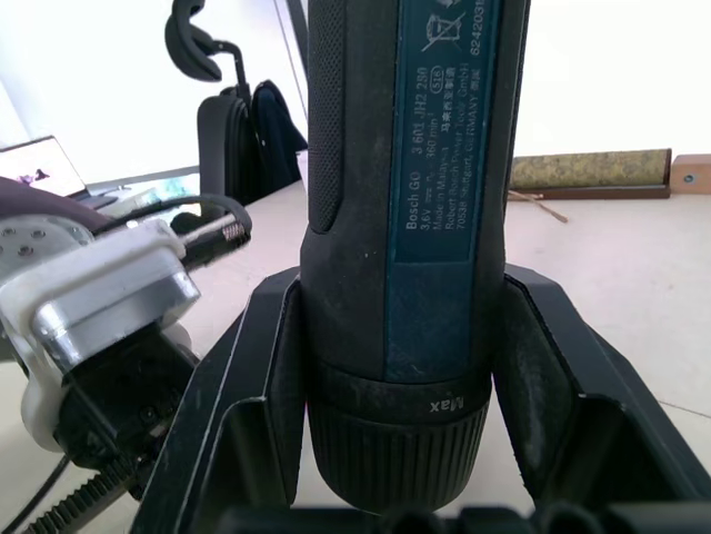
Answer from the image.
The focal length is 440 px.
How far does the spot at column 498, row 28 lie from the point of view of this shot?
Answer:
6.0 cm, roughly.
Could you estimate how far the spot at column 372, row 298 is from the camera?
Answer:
The depth is 7.0 cm.
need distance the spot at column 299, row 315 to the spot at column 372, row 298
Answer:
Around 1.7 cm.
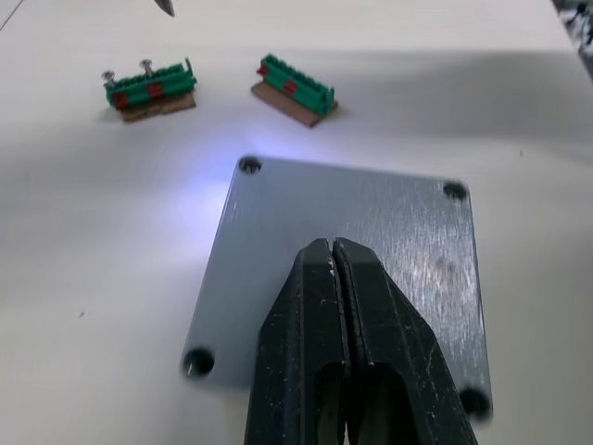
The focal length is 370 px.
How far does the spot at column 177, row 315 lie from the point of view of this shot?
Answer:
13.2 cm, roughly.
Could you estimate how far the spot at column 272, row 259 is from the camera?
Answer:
The depth is 10.4 cm.
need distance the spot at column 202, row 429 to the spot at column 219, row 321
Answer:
Around 4.4 cm.
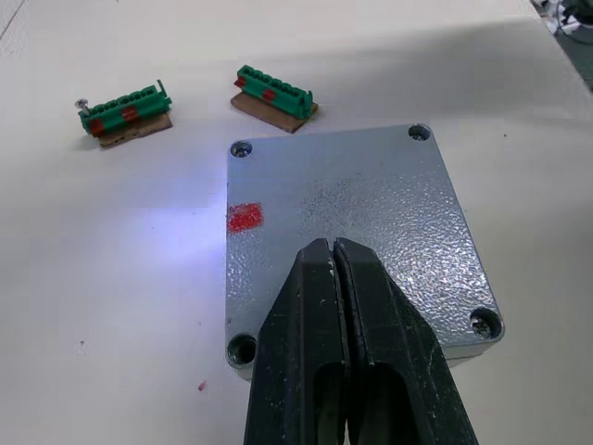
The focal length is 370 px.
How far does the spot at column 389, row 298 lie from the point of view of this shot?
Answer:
6.9 cm, roughly.
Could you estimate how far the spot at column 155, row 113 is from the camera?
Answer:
The depth is 19.8 cm.
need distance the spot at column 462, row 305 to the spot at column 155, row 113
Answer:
Around 17.8 cm.
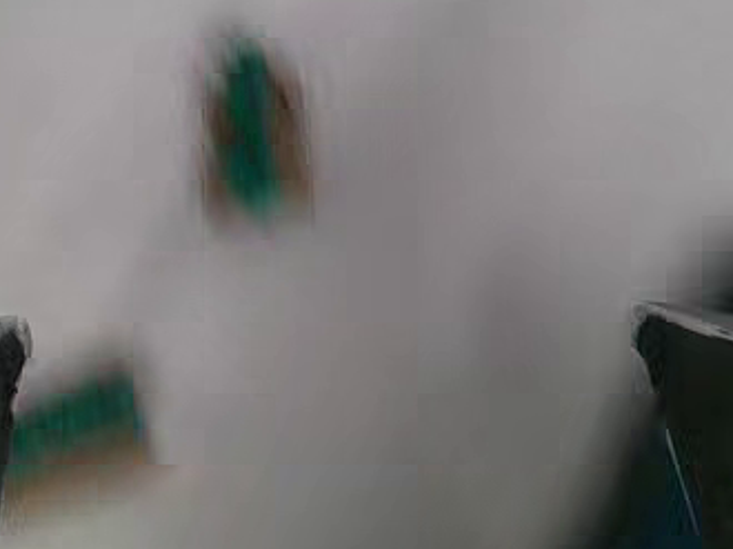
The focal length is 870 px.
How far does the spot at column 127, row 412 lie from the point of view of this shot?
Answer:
18.1 cm, roughly.
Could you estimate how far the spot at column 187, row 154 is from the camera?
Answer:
The depth is 20.8 cm.
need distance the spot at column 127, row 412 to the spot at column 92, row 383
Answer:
Around 1.1 cm.
